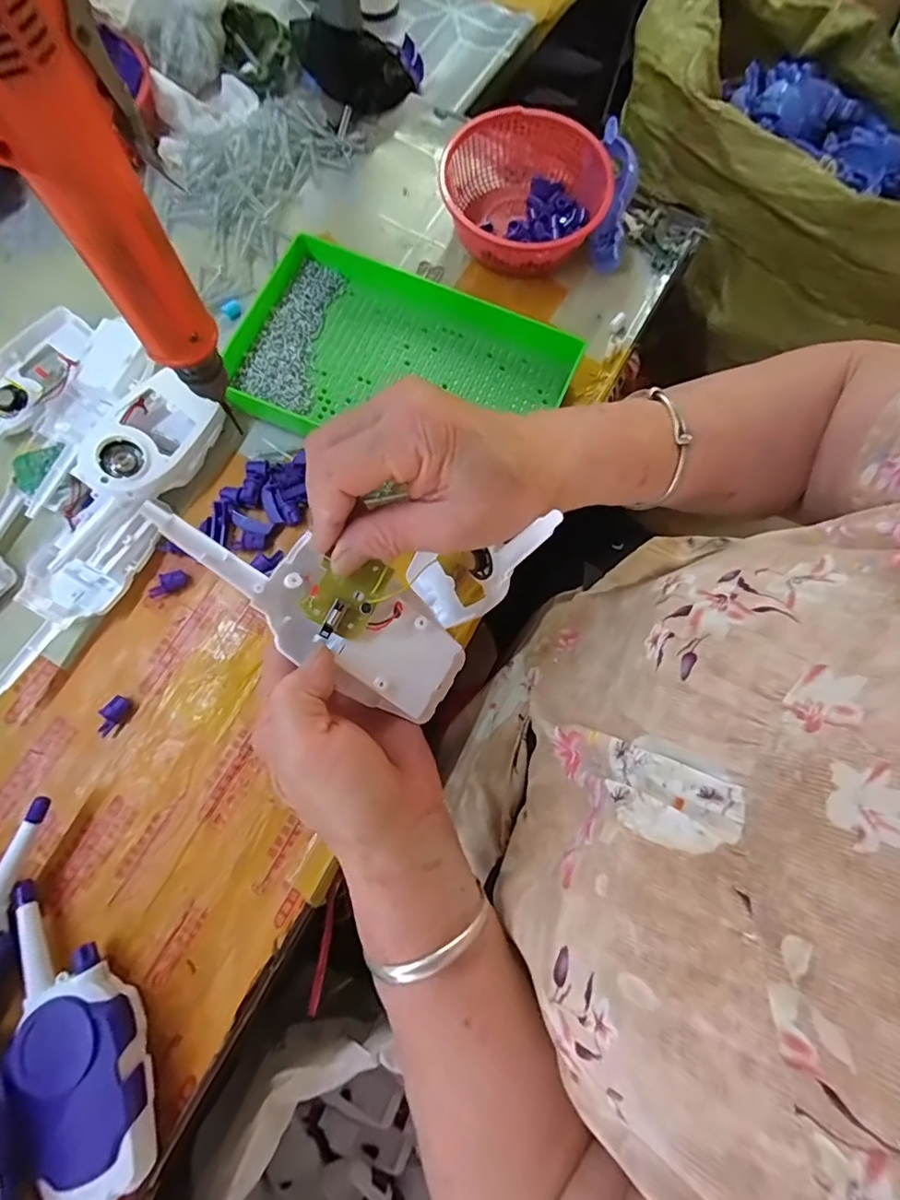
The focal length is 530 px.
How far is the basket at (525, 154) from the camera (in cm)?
44.3
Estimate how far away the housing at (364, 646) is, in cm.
25.6
